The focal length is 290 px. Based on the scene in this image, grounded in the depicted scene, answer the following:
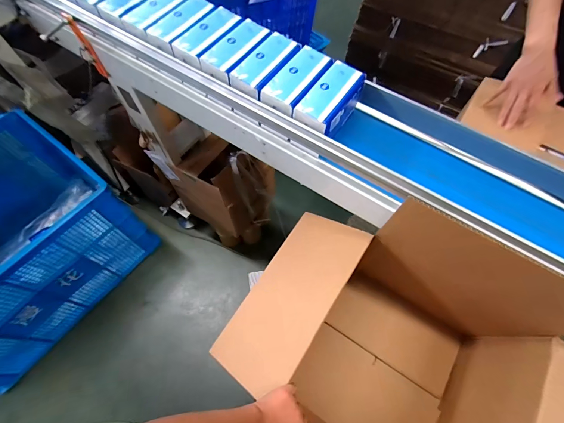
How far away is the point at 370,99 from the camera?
0.551 meters

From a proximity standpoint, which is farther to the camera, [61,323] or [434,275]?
[61,323]

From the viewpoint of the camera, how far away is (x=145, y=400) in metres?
1.104

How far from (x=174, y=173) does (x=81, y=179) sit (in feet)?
2.392

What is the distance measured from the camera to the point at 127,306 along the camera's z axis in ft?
4.182

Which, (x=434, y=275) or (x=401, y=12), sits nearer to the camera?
(x=434, y=275)

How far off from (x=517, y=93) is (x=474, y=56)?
1.955 ft

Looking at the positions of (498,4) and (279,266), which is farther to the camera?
(498,4)

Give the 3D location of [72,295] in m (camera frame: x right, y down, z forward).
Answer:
(-0.792, 0.317, 1.108)

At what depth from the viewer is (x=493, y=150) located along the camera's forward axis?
50.3 cm

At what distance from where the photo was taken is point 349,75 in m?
0.501

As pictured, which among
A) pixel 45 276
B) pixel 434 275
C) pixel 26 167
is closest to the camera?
pixel 434 275

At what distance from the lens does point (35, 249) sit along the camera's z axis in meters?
0.864

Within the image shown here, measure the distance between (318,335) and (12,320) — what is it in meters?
0.968

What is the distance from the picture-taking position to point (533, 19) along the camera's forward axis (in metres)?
0.620

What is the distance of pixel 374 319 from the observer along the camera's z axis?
0.754 m

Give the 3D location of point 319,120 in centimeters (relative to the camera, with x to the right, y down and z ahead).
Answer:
(5.9, -14.2, 45.9)

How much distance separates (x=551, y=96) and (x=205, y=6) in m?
0.777

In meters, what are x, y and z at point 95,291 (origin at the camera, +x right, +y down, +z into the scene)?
(-0.756, 0.324, 1.190)

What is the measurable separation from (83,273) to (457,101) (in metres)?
1.693

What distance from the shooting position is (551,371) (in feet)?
1.556

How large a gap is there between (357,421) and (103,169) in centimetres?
122.7

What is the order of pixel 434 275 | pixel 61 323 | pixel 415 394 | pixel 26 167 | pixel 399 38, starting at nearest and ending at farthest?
1. pixel 434 275
2. pixel 415 394
3. pixel 61 323
4. pixel 399 38
5. pixel 26 167
